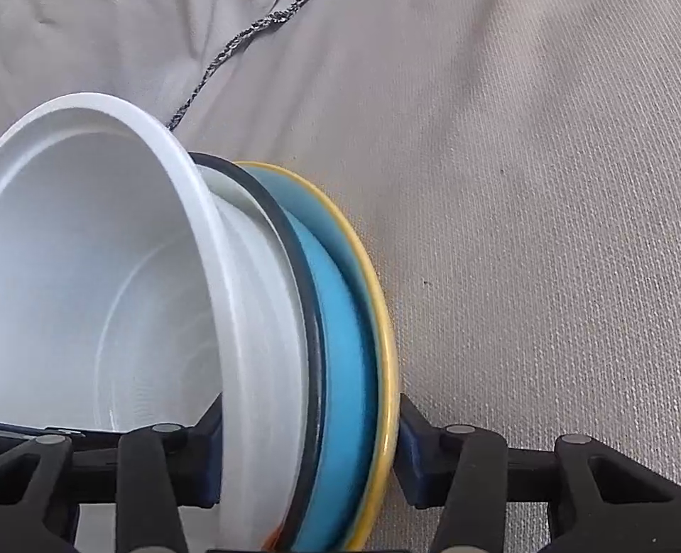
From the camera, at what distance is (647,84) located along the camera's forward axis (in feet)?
0.48

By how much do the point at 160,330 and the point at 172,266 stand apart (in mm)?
21

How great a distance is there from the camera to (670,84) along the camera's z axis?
140 millimetres

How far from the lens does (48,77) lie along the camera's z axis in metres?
0.47

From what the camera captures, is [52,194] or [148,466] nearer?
[148,466]

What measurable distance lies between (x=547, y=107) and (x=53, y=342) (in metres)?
0.18

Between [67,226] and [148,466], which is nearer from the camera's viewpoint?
[148,466]

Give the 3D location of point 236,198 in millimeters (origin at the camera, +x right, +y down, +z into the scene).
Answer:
(-26, -19, 129)

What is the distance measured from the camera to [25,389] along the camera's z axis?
142 millimetres

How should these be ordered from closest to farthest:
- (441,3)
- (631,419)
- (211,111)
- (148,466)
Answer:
1. (148,466)
2. (631,419)
3. (441,3)
4. (211,111)

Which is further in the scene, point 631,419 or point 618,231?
point 618,231

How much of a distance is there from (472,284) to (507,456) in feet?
0.29

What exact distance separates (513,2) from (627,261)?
13.5 centimetres

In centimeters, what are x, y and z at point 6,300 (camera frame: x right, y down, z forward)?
(-10.1, 0.7, 13.8)

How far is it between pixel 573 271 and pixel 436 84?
11.5 cm

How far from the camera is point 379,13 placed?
0.28 metres

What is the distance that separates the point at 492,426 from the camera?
14.3 cm

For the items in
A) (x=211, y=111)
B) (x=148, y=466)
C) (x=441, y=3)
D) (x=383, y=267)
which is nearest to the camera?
(x=148, y=466)

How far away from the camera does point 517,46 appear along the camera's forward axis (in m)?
0.19

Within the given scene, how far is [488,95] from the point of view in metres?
0.20

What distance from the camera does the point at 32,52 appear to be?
44.5 centimetres

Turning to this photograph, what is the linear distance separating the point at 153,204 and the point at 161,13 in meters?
0.37

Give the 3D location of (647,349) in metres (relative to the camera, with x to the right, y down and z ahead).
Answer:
(0.080, 0.019, 0.121)
